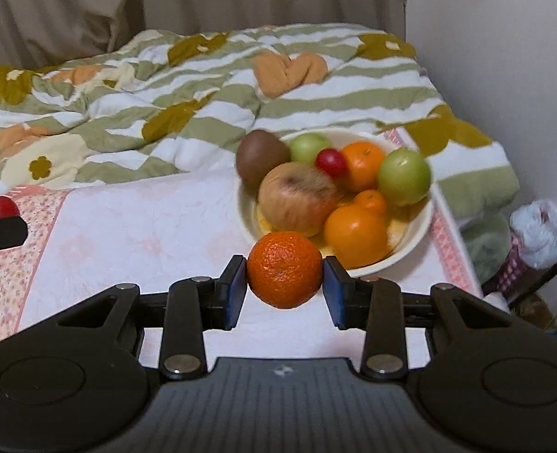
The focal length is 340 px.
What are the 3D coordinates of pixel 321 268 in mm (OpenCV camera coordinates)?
(17, 17, 138)

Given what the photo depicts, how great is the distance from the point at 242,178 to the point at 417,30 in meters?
1.151

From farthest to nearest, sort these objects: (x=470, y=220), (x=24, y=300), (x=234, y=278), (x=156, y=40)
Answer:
(x=156, y=40), (x=470, y=220), (x=24, y=300), (x=234, y=278)

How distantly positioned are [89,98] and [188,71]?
0.328 meters

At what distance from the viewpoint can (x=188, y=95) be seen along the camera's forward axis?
2.894 ft

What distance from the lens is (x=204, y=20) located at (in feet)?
4.145

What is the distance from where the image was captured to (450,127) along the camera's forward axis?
55.2cm

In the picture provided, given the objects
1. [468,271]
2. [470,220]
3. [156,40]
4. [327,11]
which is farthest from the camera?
[327,11]

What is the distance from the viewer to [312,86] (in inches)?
34.16

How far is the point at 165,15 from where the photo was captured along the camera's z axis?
3.931ft

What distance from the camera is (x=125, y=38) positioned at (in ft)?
3.932

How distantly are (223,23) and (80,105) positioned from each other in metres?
0.735

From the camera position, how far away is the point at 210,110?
2.467ft

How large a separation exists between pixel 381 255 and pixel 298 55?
843mm

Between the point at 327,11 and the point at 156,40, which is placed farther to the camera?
the point at 327,11

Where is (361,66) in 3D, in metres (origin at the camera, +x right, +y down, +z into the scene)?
(0.238, -0.450, 0.892)

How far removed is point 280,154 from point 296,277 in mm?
233

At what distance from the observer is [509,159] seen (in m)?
0.753

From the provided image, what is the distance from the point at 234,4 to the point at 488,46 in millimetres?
1012

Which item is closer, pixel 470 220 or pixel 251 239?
pixel 251 239

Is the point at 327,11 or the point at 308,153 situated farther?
the point at 327,11

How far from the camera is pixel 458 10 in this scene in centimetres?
77.6

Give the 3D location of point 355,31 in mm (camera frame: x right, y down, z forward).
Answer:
(279, -689, 1074)
